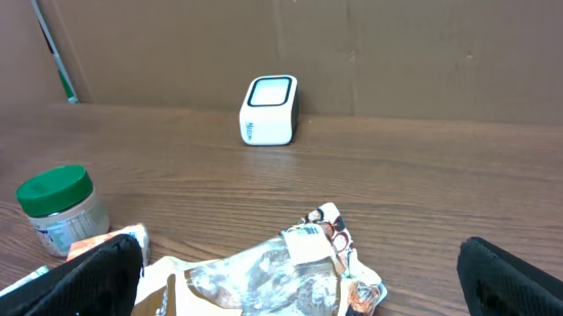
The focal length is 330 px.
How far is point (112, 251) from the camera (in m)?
0.08
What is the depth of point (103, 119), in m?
0.79
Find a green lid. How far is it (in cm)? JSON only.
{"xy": [57, 188], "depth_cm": 34.4}
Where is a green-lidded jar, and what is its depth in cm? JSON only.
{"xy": [65, 210], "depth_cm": 34.6}
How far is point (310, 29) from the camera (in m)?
0.61
